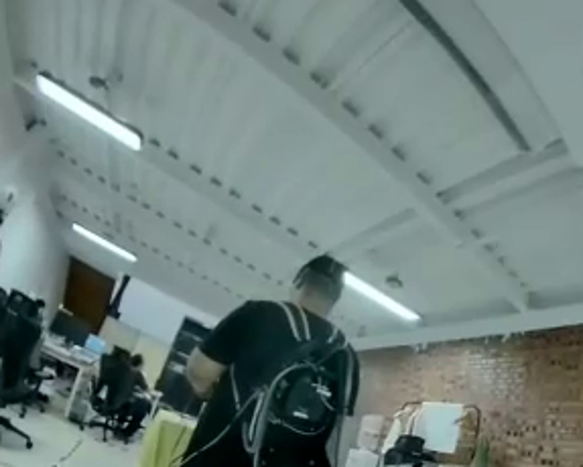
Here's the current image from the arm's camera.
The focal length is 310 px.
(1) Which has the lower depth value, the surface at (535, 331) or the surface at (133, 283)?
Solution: the surface at (535, 331)
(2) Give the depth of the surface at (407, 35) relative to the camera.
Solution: 1.57 m
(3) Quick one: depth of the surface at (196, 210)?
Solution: 4.17 m
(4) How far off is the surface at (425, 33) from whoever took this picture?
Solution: 1.51 m
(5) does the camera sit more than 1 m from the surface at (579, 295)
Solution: yes
